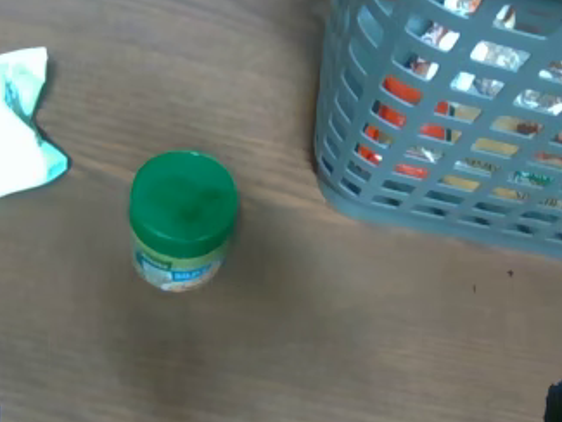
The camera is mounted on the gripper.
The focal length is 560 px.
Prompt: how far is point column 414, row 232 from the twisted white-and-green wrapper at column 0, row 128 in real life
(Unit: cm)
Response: ~32.1cm

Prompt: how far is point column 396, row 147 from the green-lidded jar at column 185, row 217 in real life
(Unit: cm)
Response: ~13.6cm

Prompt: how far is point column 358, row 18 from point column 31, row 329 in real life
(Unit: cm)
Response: ~28.0cm

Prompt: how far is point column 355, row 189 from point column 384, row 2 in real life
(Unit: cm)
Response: ~15.9cm

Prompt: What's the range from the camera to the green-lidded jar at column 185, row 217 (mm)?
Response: ~335mm

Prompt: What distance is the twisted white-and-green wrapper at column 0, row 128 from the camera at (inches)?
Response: ~14.9in

